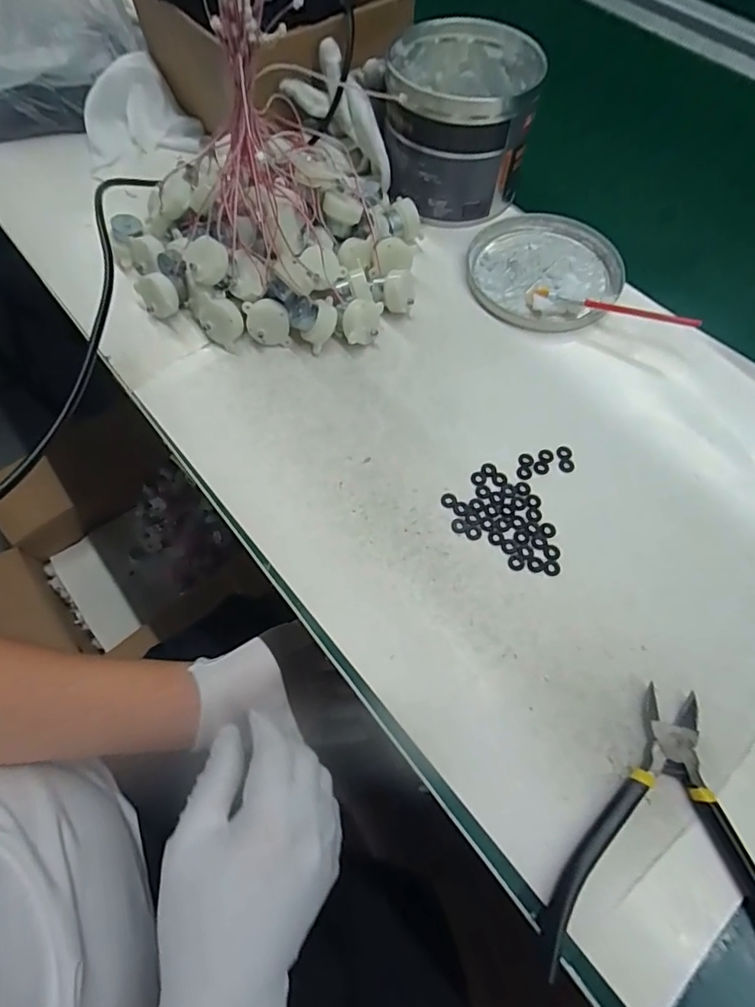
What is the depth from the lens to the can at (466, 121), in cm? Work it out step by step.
Edge pixels: (463, 17), (463, 225)
Real span parallel to the image plane ≈ 18.6 cm
Span in pixels = 225 - 17 = 208 px
Focal length ≈ 500 px
Depth = focal length × real span / span in pixels = 500 × 18.6 / 208 = 44.7 cm
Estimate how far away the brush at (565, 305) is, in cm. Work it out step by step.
Edge pixels: (527, 298), (699, 320)
Real span parallel to the image plane ≈ 14.1 cm
Span in pixels = √((699 - 527)² + (320 - 298)²) = 173 px
Depth = focal length × real span / span in pixels = 500 × 14.1 / 173 = 40.8 cm
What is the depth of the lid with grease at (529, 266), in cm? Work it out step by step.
Edge pixels: (465, 273), (625, 273)
Real span parallel to the image plane ≈ 13.8 cm
Span in pixels = 625 - 465 = 160 px
Depth = focal length × real span / span in pixels = 500 × 13.8 / 160 = 43.1 cm
